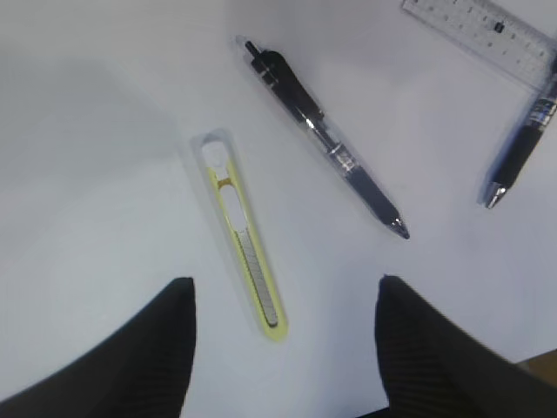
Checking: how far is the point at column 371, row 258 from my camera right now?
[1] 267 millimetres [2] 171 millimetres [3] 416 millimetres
1

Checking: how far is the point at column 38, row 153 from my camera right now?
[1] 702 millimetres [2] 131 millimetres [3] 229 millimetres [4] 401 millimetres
3

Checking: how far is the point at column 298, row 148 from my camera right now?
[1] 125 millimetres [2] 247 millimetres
2

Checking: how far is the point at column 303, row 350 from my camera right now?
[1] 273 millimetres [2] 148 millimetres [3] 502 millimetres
1

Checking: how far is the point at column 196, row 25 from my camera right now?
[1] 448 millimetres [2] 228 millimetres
2

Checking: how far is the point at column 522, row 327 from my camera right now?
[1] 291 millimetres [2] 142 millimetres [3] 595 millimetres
1

